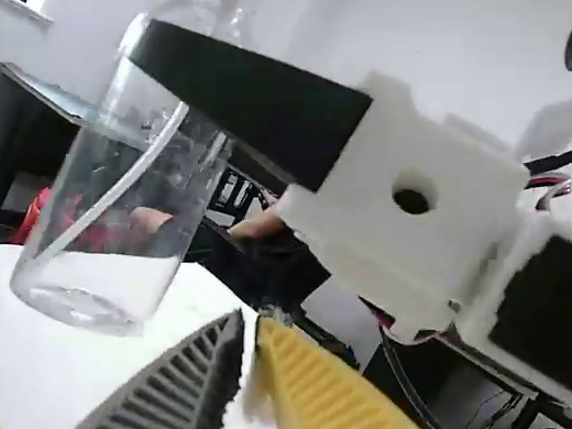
Q: How far is point (x=492, y=43) from where the picture was taken? Answer in a sentence.
A: From the viewpoint of this photo, point (x=492, y=43) is 2.35 meters away.
Q: Depth ordering question: point (x=439, y=37) in front of point (x=10, y=48) relative to the camera? Yes or no?
A: no
Q: is point (x=231, y=90) behind point (x=446, y=22) depth-wise
Yes or no?
A: no
Q: Could you estimate how far point (x=431, y=72) is from the camera? Answer in a sentence.
A: Looking through the camera, point (x=431, y=72) is about 2.47 meters away.
Q: Let me know the depth of point (x=15, y=57). Answer in a sentence.
A: Relative to the camera, point (x=15, y=57) sits at a depth of 2.09 meters.
